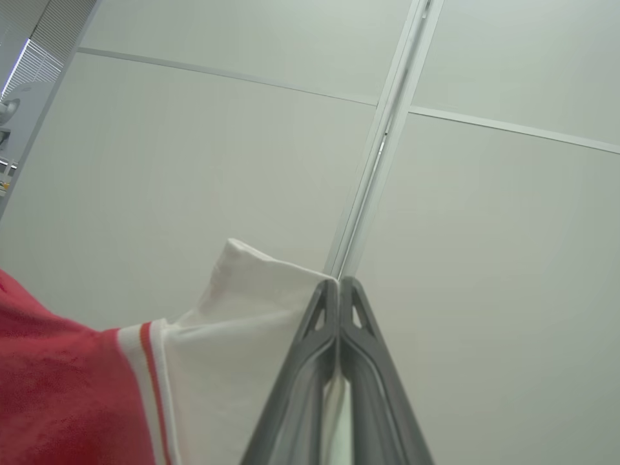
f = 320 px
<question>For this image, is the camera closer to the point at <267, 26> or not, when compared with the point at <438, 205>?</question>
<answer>no</answer>
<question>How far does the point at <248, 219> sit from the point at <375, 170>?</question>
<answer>approx. 33.2 centimeters</answer>
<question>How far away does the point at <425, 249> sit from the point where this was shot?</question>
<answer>approx. 69.1 centimeters</answer>
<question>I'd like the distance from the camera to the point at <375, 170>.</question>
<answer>approx. 76.4 centimeters</answer>
